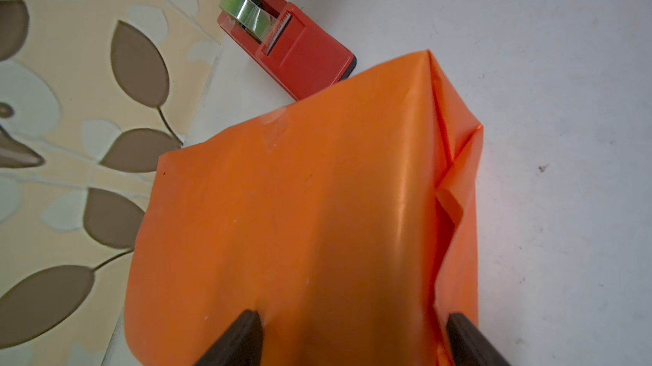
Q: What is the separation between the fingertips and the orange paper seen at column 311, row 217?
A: 42 millimetres.
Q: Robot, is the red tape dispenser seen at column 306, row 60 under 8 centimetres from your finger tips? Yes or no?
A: No.
